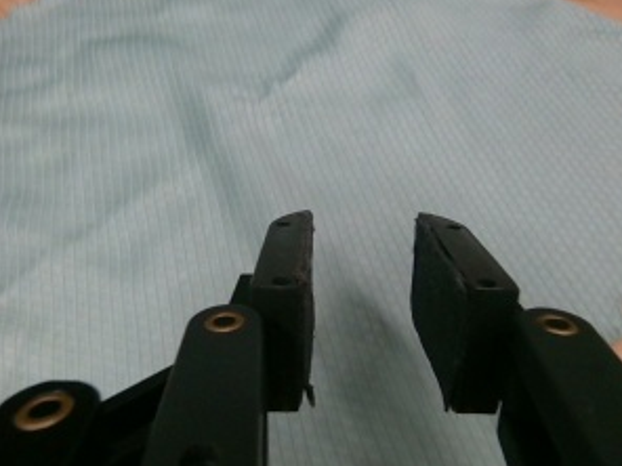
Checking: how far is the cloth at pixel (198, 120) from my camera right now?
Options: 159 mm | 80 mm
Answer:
159 mm
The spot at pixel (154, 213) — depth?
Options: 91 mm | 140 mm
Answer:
140 mm
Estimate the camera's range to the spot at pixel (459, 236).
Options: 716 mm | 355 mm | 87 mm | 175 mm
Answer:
87 mm
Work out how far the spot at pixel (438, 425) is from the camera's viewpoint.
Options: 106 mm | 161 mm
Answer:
106 mm
